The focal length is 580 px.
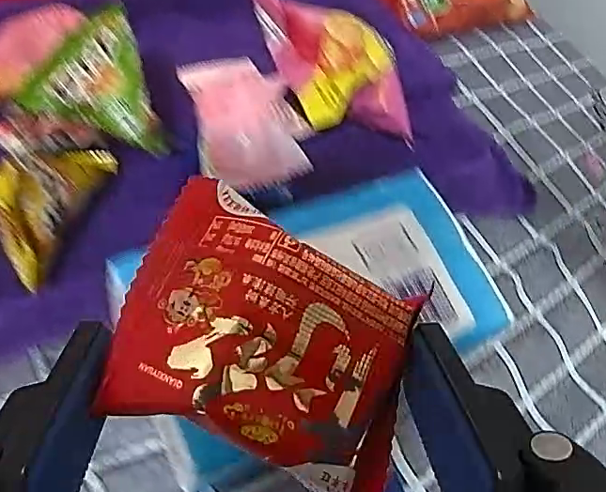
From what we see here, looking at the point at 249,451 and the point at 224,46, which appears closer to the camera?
the point at 249,451

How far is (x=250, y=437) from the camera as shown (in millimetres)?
97

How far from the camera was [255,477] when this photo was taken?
0.766ft

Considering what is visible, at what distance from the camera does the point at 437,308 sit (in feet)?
0.779

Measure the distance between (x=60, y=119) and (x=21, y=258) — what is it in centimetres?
7.6

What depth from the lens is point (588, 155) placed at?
1.387 feet

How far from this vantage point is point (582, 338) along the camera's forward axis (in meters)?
0.322

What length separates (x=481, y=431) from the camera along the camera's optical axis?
0.085m

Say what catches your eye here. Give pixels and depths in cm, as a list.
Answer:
- purple cloth (44, 266): 23.6 cm
- red snack packet (255, 330): 10.0 cm

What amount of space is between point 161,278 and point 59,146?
176 millimetres

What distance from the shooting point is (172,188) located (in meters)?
0.297

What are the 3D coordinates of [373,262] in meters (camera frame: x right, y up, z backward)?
(0.029, -0.007, -0.240)

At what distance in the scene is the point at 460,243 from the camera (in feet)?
0.854

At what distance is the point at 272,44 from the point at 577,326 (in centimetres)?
25.7

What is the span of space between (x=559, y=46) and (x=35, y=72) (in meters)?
0.483

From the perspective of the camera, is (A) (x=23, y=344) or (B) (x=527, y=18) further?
(B) (x=527, y=18)

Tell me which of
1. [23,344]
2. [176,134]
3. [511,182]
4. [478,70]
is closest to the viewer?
[23,344]

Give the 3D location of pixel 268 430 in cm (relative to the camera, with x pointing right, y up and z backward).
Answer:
(-0.6, -3.2, -9.7)
